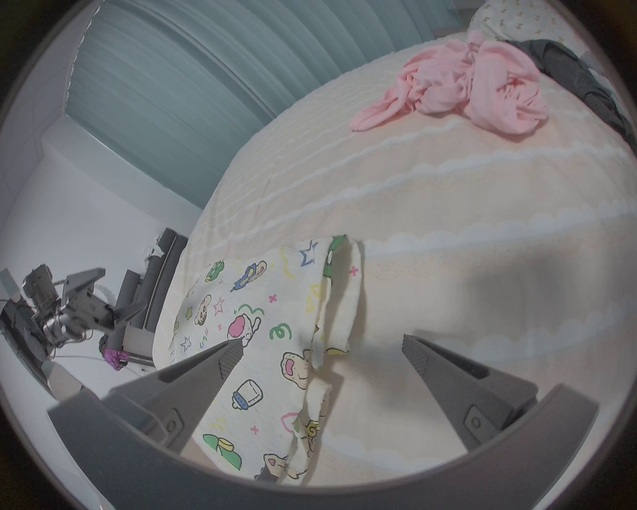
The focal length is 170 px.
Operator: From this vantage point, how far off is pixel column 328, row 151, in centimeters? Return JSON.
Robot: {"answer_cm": 27.2}
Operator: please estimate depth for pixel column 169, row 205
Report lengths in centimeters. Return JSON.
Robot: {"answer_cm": 164.4}
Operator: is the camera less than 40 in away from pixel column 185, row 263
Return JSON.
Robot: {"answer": true}
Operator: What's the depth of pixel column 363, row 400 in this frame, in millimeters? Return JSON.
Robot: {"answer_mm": 93}
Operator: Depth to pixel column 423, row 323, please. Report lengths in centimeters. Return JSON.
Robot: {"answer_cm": 9.6}
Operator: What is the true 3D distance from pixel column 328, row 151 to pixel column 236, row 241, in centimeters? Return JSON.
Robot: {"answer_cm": 24.6}
